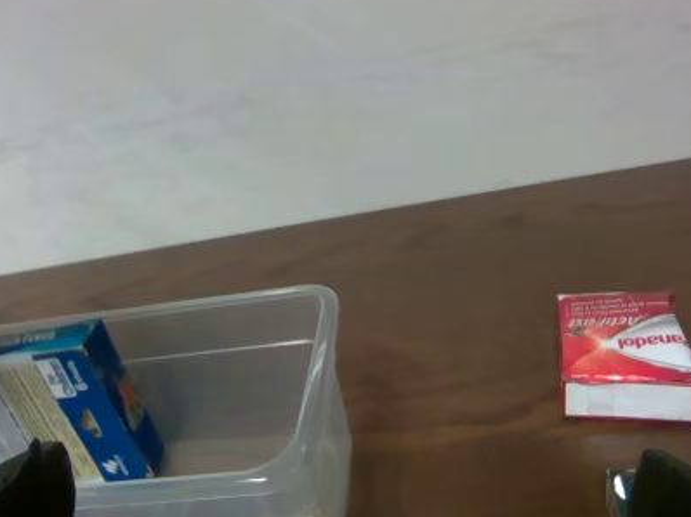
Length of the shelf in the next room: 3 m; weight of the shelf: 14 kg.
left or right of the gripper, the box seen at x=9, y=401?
Left!
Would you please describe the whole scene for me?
A clear plastic container holding a blue box sits on the left of a dark brown, wood-look surface, and a red and white box lies on the right. A pale surface fills the area behind, and dark gripper tips show at the lower edges.
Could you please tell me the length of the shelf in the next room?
3 m
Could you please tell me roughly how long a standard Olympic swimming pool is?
A standard Olympic swimming pool is 50 metres long.
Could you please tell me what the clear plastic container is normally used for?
Storing or carrying small items
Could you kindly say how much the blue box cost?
I can't tell its price from the photo.
